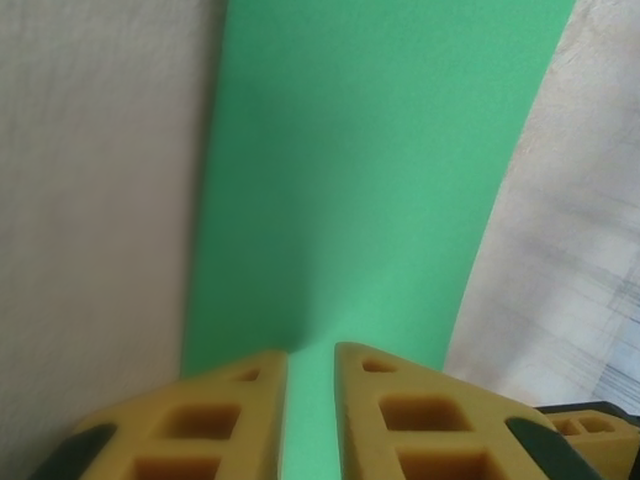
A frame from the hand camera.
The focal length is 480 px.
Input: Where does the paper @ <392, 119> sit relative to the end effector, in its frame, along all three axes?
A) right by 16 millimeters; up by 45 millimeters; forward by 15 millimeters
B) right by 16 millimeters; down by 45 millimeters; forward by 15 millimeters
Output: A) right by 16 millimeters; up by 45 millimeters; forward by 15 millimeters
